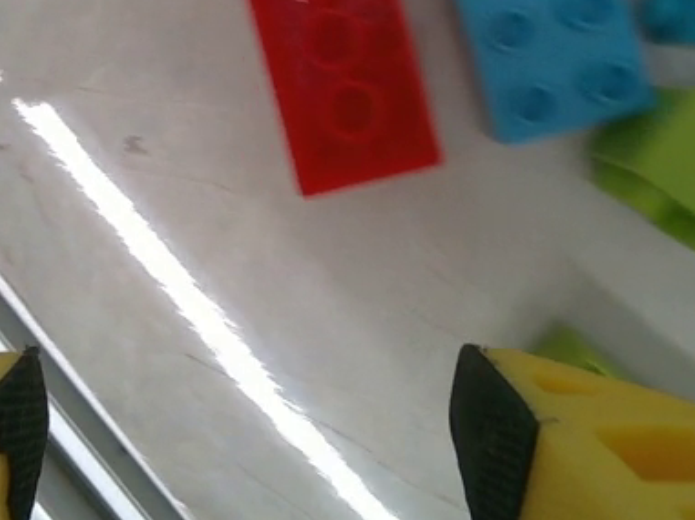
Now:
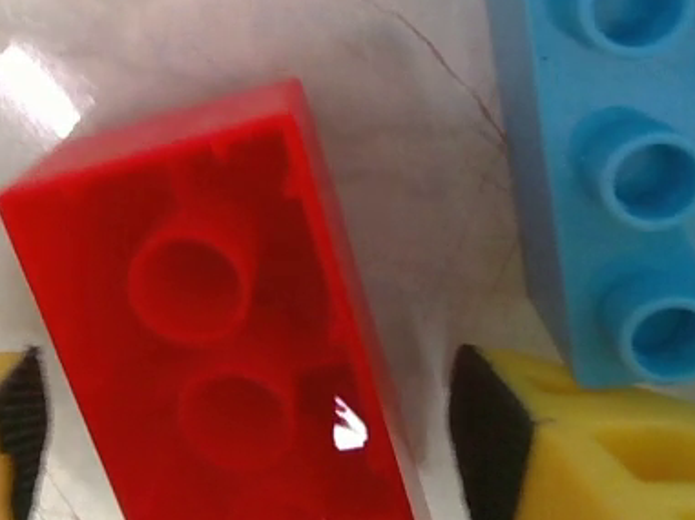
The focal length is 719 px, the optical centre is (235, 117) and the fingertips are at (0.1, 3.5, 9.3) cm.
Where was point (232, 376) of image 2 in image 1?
[329, 14]
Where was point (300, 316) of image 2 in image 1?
out of view
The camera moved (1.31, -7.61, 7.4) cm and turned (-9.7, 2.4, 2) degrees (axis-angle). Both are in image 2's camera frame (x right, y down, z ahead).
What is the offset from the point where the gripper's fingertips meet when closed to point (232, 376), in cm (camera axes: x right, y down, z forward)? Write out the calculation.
Match in image 1: (329, 14)
Lens distortion: small
Without the rotation = (329, 14) rotated by (9.7, -2.4, -2) degrees = (296, -117)
Parallax in y = -117 − 376 = -493 px
Pixels from centre = -117 − 117 = -234 px
Depth = (focal length × move down − pixels from centre × move ahead) / parallax = (719 × (-7.61) − (-234) × 7.4) / (-493) = (-5471.59 − (-1731.6)) / (-493) = -3739.99 / (-493) = 7.6 cm
Right of the camera = (x − centre x) × depth / focal length = (232 − 235) × 7.6 / 719 = 0.0 cm
Down from the camera = (y − centre y) × depth / focal length = (376 − 117) × 7.6 / 719 = 2.7 cm
Offset = (right, down, depth) − fingertips = (0.0, 2.7, 7.6) − (0.1, 3.5, 9.3) = (-0.1, -0.8, -1.7) cm
Between the fingers? maybe
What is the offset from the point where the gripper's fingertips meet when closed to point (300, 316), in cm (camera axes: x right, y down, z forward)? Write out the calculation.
Match in image 1: out of view, so can't triangulate
Estimated depth ≈ 7.3 cm
Right of the camera = (x − centre x) × depth / focal length = (300 − 235) × 7.3 / 719 = 0.7 cm
Down from the camera = (y − centre y) × depth / focal length = (316 − 117) × 7.3 / 719 = 2.0 cm
Offset = (right, down, depth) − fingertips = (0.7, 2.0, 7.3) − (0.1, 3.5, 9.3) = (0.6, -1.5, -2.0) cm
Between the fingers? no
